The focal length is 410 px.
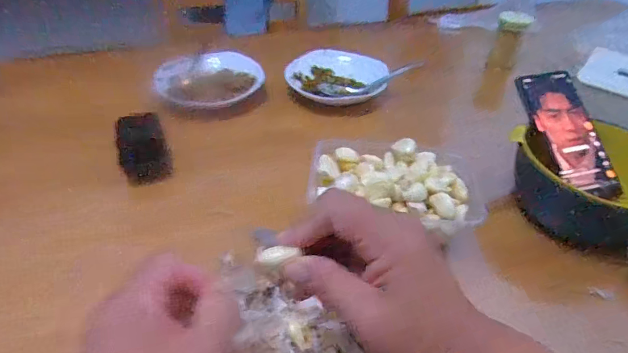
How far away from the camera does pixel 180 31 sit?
44.64 inches

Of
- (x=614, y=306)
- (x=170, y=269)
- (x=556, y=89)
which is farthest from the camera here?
(x=556, y=89)

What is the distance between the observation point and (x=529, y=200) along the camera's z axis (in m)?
0.453

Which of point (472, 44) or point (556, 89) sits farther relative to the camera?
point (472, 44)

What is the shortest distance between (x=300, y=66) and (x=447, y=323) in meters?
0.477

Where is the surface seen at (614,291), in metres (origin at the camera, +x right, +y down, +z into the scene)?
(0.285, 0.109, 0.388)

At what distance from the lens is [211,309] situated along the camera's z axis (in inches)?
8.87

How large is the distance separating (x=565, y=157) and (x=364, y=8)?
0.771 metres

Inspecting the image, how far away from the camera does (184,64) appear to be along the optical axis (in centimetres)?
63.3

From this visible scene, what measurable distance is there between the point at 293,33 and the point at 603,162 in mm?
915

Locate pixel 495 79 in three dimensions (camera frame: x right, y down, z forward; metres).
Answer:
(0.319, -0.170, 0.717)

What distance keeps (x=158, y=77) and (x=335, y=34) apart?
2.141ft

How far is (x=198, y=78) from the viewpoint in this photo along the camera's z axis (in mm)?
611

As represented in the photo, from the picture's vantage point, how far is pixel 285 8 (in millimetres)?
1150

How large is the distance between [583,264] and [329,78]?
1.356 ft

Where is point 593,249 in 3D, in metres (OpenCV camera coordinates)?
(0.275, 0.072, 0.403)

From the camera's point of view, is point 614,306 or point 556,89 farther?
point 556,89

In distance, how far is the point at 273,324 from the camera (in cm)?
33.2

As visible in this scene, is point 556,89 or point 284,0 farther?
point 284,0

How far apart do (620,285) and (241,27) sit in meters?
1.072

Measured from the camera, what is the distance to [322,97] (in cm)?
60.5

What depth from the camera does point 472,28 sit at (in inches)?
30.49

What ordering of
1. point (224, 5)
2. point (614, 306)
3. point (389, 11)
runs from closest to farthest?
point (614, 306) → point (389, 11) → point (224, 5)
